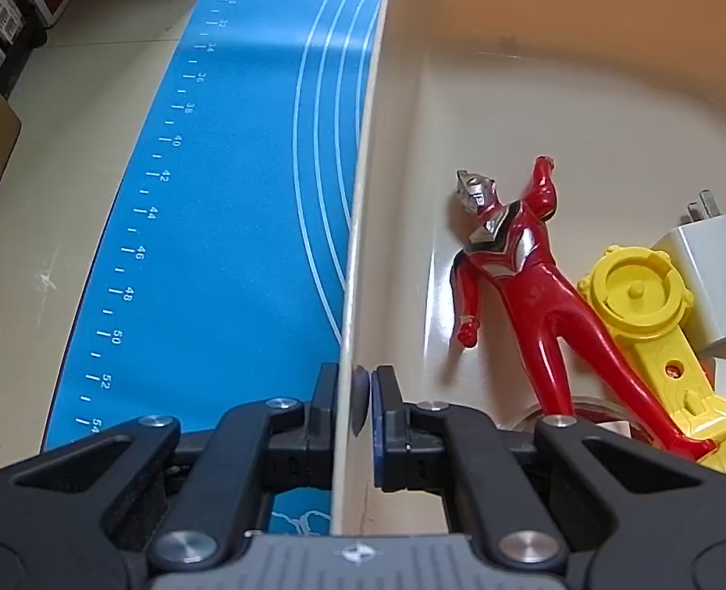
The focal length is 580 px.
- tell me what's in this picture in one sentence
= a dark two-fingered gripper is at the edge of a beige bin holding a red and silver action figure, a yellow plastic piece and a white plug, with a blue mat marked with numbers lying beside it.
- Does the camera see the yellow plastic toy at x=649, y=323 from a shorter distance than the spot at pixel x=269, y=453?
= No
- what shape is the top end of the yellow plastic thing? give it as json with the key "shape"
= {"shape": "round"}
